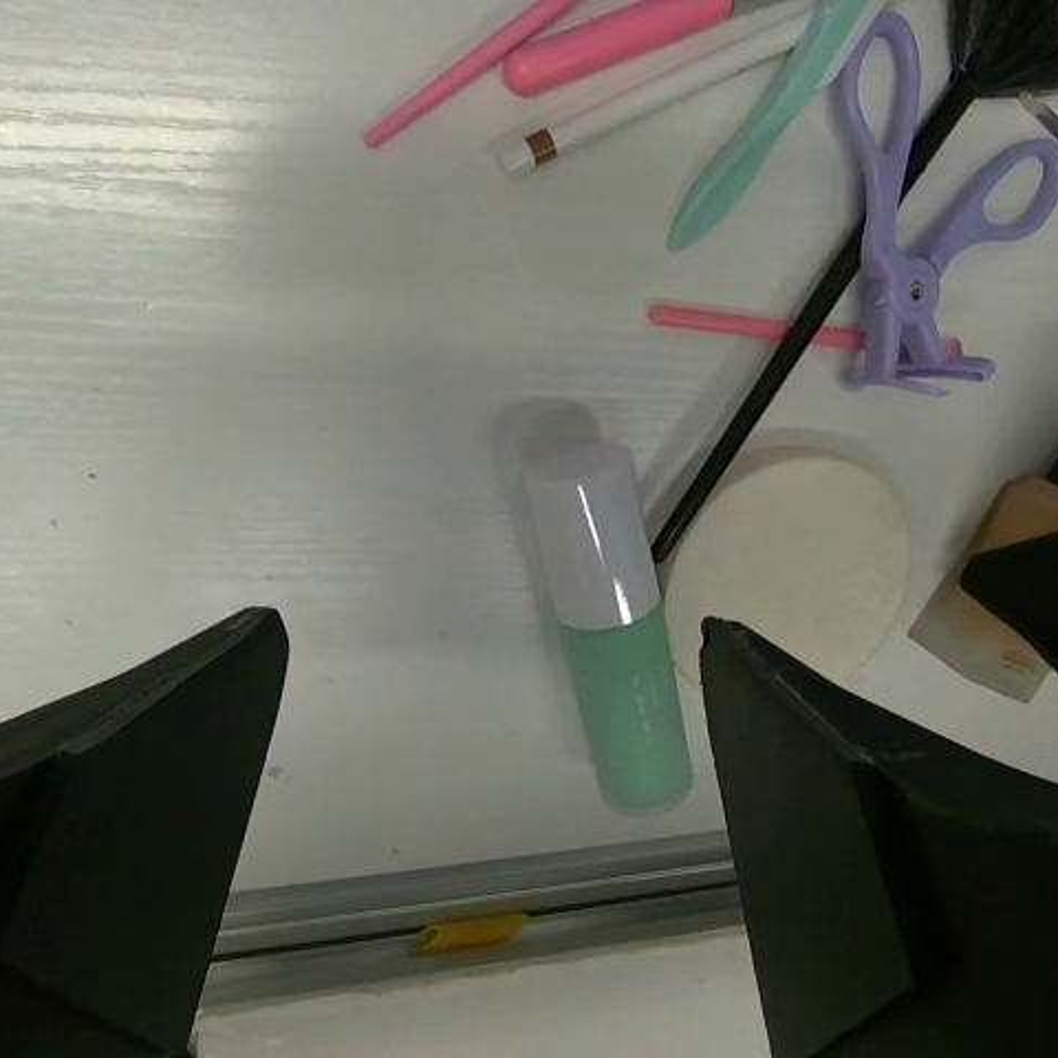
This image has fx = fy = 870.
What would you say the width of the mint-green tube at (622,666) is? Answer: Just about 29 mm.
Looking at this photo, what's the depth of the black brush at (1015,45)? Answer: 235 mm or so.
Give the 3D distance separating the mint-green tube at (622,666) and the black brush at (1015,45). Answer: That's roughly 203 mm.
